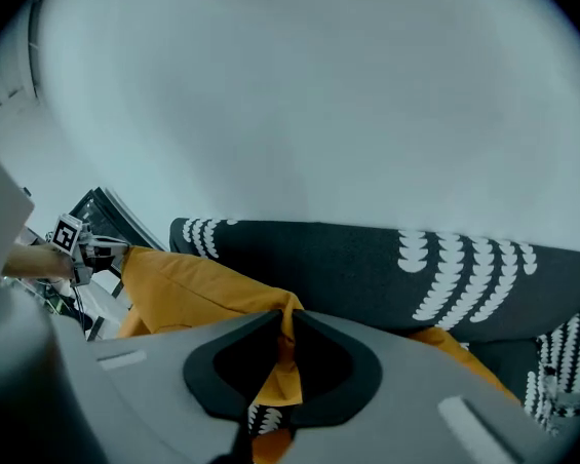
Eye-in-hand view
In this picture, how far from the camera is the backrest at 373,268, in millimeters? Maybe 232 millimeters.
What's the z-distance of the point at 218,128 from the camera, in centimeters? Roughly 22.3 centimeters from the viewpoint.
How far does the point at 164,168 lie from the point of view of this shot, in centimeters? Somewhere near 34.1 centimeters.
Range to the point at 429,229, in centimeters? Estimated at 20.2 centimeters.
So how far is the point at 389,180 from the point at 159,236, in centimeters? Roughly 132.6 centimeters in a straight line.
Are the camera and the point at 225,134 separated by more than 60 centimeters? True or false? false
